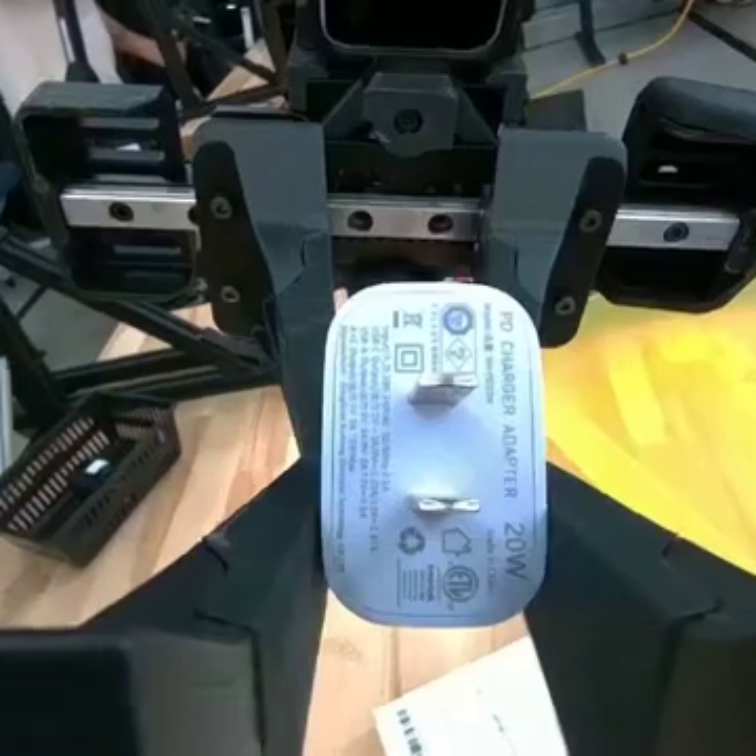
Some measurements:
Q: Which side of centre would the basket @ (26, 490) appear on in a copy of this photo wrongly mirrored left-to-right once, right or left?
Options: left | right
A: right
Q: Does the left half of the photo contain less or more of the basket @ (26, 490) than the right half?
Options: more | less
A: more
